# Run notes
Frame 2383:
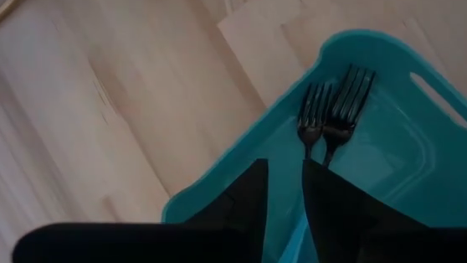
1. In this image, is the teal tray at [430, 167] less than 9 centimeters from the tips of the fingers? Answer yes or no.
No.
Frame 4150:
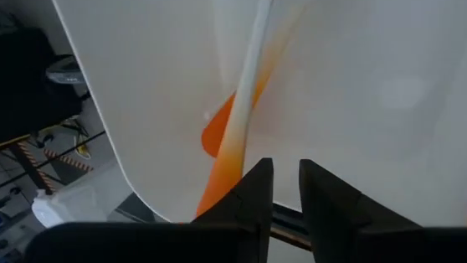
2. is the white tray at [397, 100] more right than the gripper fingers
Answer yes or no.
Yes.
